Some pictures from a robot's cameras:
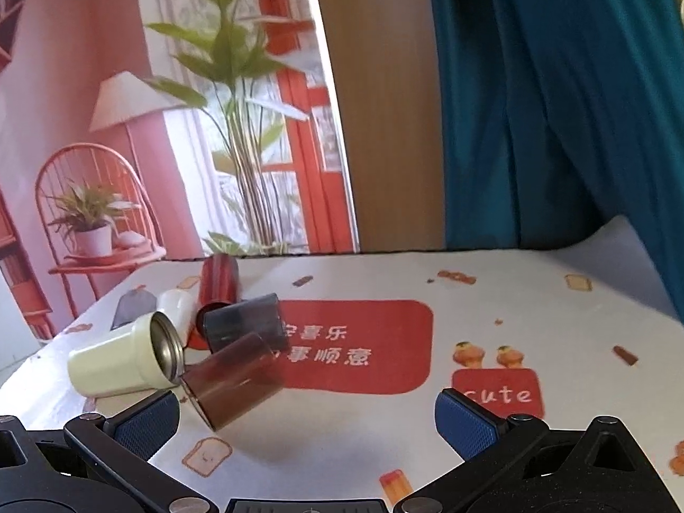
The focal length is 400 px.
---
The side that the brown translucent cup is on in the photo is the left.
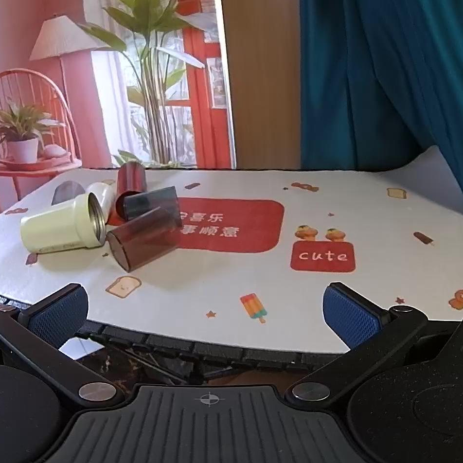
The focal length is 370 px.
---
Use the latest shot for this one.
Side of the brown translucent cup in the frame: left.
